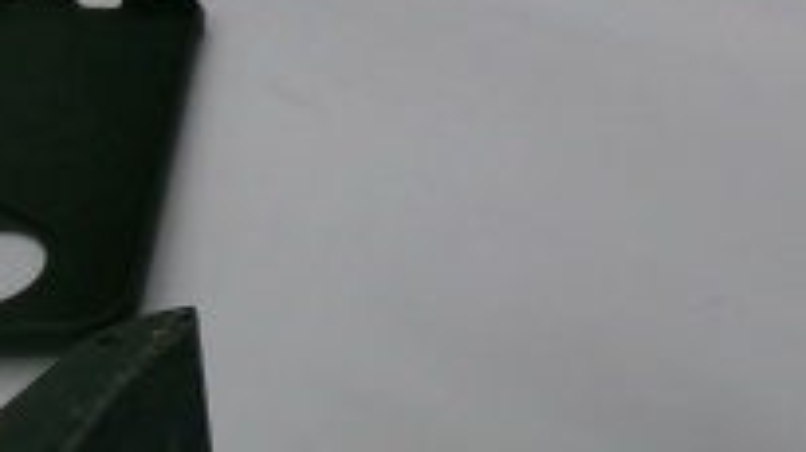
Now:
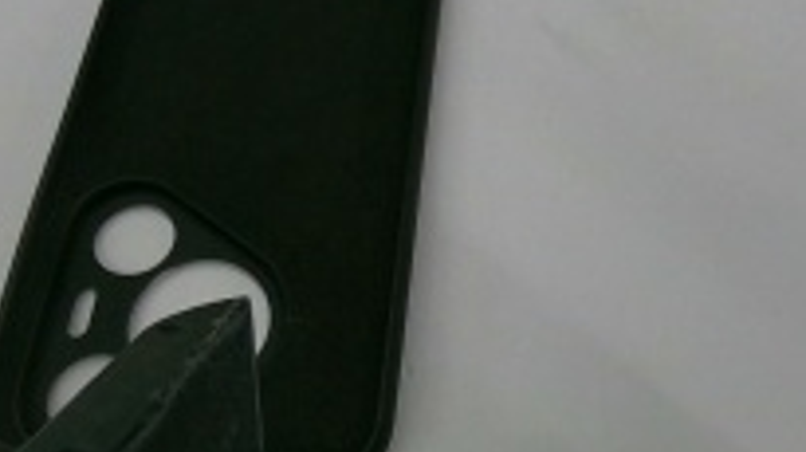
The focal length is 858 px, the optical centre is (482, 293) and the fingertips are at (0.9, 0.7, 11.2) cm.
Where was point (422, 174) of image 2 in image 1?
[178, 172]
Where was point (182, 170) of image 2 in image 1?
out of view
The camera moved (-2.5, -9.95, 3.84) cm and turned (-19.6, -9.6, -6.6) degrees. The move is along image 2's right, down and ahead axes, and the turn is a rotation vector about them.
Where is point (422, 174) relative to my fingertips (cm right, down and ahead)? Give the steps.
In image 1: (178, 172)
Lens distortion: small
Corrected for the turn = (178, 172) rotated by (19.6, 9.6, 6.6) degrees = (341, -173)
Disparity in y = -173 − 174 = -347 px
Pixels from centre = -173 − 293 = -466 px
Depth = (focal length × move down − pixels from centre × move ahead) ÷ disparity = (858 × (-9.95) − (-466) × 3.84) ÷ (-347) = (-8537.1 − (-1789.44)) ÷ (-347) = -6747.66 ÷ (-347) = 19.4 cm
Right of the camera = (x − centre x) × depth ÷ focal length = (422 − 482) × 19.4 ÷ 858 = -1.4 cm
Down from the camera = (y − centre y) × depth ÷ focal length = (174 − 293) × 19.4 ÷ 858 = -2.7 cm
Offset = (right, down, depth) − fingertips = (-1.4, -2.7, 19.4) − (0.9, 0.7, 11.2) = (-2.3, -3.4, 8.2) cm
If I closed now, would that point be between the fingertips? no
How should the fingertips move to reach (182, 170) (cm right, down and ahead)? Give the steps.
In image 1: out of view, so can't triangulate
Depth by eye ≈ 18.9 cm
Right of the camera = (x − centre x) × depth ÷ focal length = (182 − 482) × 18.9 ÷ 858 = -6.6 cm
Down from the camera = (y − centre y) × depth ÷ focal length = (170 − 293) × 18.9 ÷ 858 = -2.7 cm
Offset = (right, down, depth) − fingertips = (-6.6, -2.7, 18.9) − (0.9, 0.7, 11.2) = (-7.5, -3.4, 7.7) cm
If I closed now, would that point be between the fingertips? no
